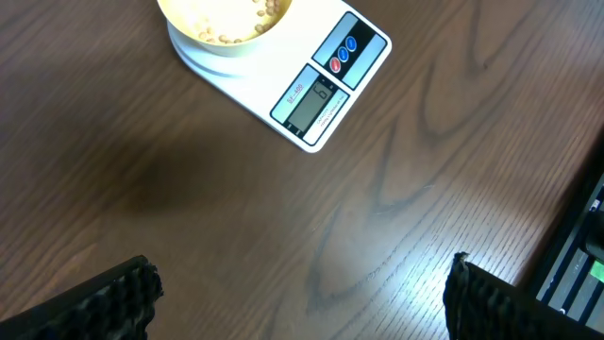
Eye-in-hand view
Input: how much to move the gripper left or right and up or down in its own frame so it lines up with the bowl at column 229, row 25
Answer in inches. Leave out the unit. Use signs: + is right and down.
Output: (-2.8, -2.7)
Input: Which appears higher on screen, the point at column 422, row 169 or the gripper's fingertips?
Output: The point at column 422, row 169
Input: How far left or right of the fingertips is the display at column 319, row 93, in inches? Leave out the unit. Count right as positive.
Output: 0.6
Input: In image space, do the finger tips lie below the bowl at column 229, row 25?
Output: Yep
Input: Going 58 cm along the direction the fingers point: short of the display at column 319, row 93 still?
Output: Nope
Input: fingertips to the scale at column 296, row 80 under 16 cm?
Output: Nope
